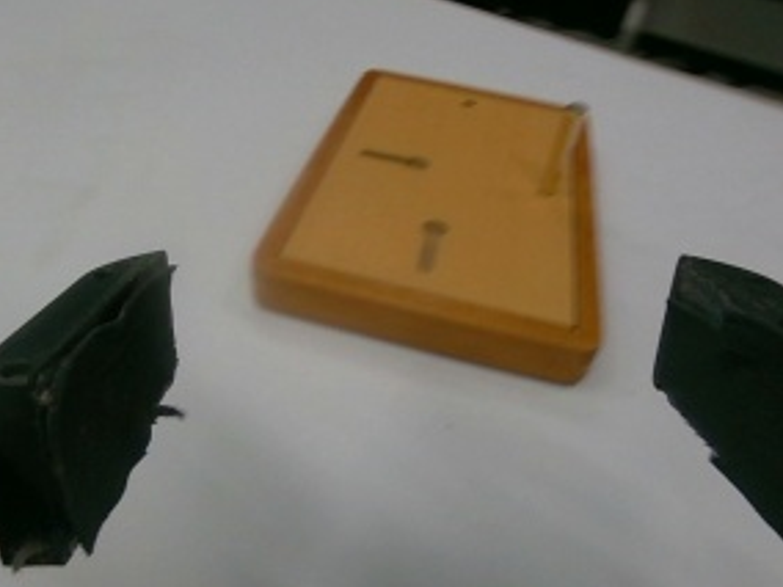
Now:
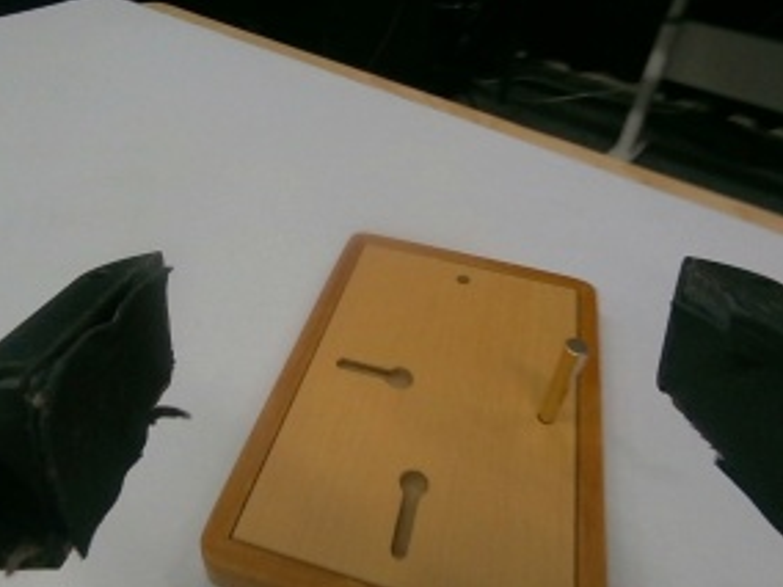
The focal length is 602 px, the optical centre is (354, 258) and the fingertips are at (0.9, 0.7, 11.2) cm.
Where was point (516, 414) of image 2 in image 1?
[520, 190]
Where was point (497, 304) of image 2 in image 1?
[500, 120]
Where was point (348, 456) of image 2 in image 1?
[375, 211]
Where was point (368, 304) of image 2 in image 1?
[384, 116]
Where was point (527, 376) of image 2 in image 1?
[528, 166]
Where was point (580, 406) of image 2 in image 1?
[576, 184]
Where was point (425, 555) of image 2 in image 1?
[447, 273]
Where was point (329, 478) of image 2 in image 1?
[360, 224]
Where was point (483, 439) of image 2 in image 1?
[492, 204]
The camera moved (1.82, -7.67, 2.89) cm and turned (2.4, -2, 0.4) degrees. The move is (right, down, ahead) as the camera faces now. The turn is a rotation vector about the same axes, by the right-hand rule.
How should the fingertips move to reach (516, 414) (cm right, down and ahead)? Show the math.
Match in image 1: (520, 190)
Lens distortion: small
Corrected for the turn = (520, 190) rotated by (-2.4, 2, -0.4) degrees = (542, 214)
Shift in y = 214 - 414 = -200 px
Pixels from centre = 214 - 258 = -44 px
Depth = (focal length · move down - pixels from centre · move ahead) / shift = (602 · (-7.67) - (-44) · 2.89) / (-200) = (-4617.34 - (-127.16)) / (-200) = -4490.18 / (-200) = 22.5 cm
Right of the camera = (x - centre x) · depth / focal length = (516 - 354) · 22.5 / 602 = 6.1 cm
Down from the camera = (y - centre y) · depth / focal length = (414 - 258) · 22.5 / 602 = 5.8 cm
From the fingertips = (right, down, depth) - fingertips = (6.1, 5.8, 22.5) - (0.9, 0.7, 11.2) = (5.2, 5.1, 11.3) cm
Between the fingers? no
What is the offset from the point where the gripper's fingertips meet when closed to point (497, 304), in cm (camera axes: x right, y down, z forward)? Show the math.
Match in image 1: (500, 120)
Lens distortion: small
Corrected for the turn = (500, 120) rotated by (-2.4, 2, -0.4) degrees = (520, 144)
Shift in y = 144 - 304 = -160 px
Pixels from centre = 144 - 258 = -114 px
Depth = (focal length · move down - pixels from centre · move ahead) / shift = (602 · (-7.67) - (-114) · 2.89) / (-160) = (-4617.34 - (-329.46)) / (-160) = -4287.88 / (-160) = 26.8 cm
Right of the camera = (x - centre x) · depth / focal length = (497 - 354) · 26.8 / 602 = 6.4 cm
Down from the camera = (y - centre y) · depth / focal length = (304 - 258) · 26.8 / 602 = 2.0 cm
From the fingertips = (right, down, depth) - fingertips = (6.4, 2.0, 26.8) - (0.9, 0.7, 11.2) = (5.5, 1.3, 15.6) cm
Between the fingers? no
